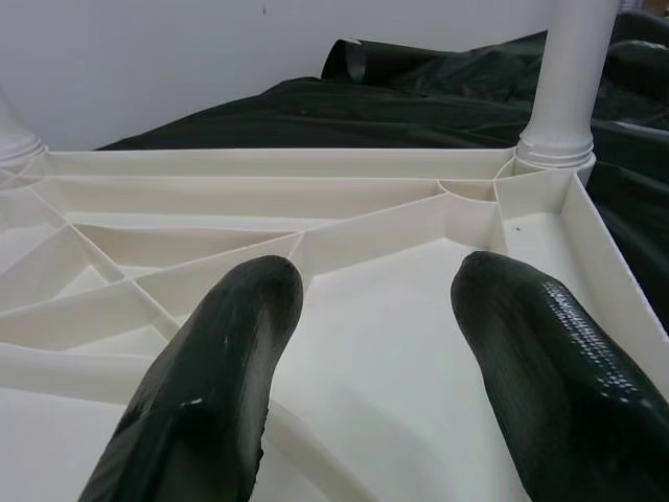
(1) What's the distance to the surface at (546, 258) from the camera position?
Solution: ~21.8cm.
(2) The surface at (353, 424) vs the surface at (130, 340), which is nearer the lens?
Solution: The surface at (353, 424).
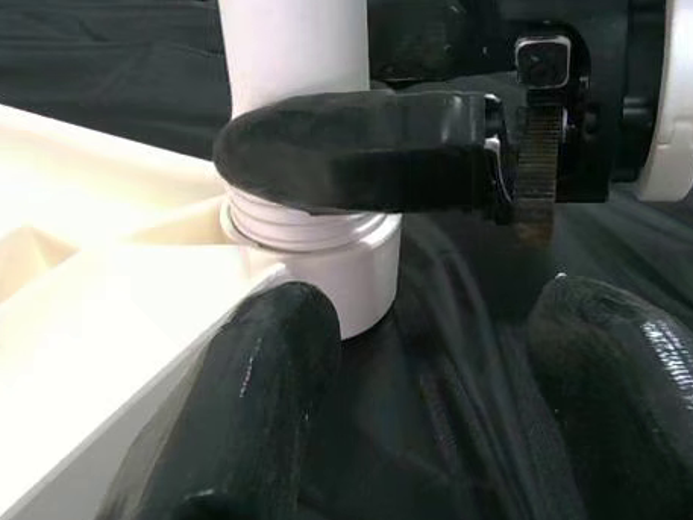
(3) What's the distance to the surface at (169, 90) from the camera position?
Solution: ~33.9cm.
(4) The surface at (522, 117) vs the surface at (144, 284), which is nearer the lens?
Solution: The surface at (522, 117).
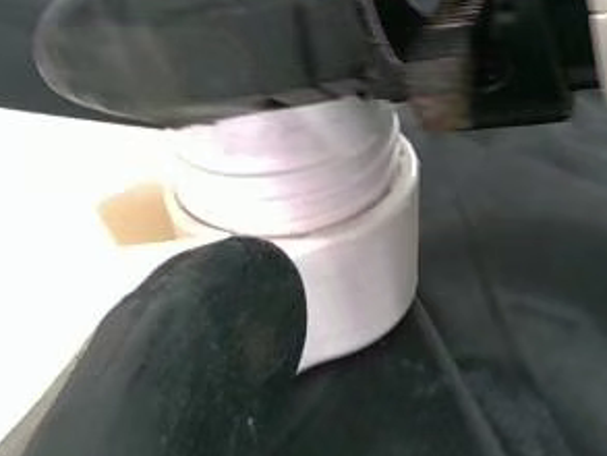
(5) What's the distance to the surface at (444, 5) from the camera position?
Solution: ~11.3cm.
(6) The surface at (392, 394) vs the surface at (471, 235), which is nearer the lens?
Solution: The surface at (392, 394).
